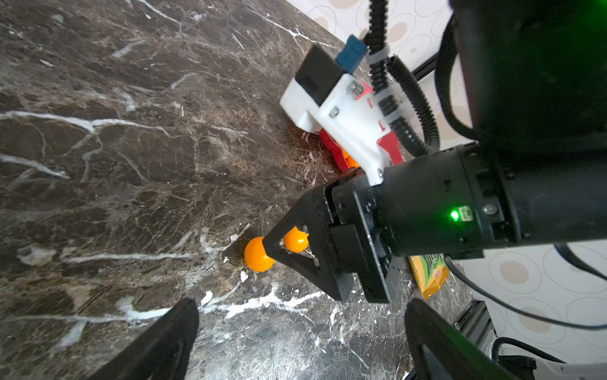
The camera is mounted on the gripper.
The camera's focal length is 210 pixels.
Which half of the photo, right or left, would you crop off to keep the part of the yellow snack bag near (431, 272)?
left
To move the yellow snack bag near (431, 272) toward the frame edge it is already nearest, should the wrist yaw right or left?
left
